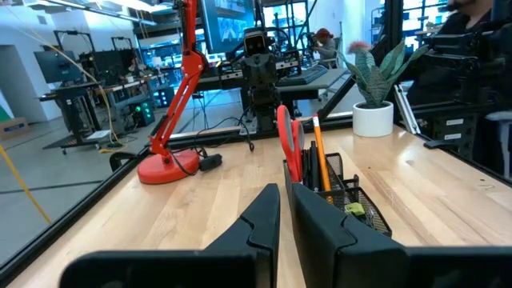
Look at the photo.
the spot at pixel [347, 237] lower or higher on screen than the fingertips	lower
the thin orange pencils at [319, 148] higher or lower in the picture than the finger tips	higher
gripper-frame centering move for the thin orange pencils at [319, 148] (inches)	right 2.5, then down 2.2
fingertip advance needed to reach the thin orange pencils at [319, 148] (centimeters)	20.2
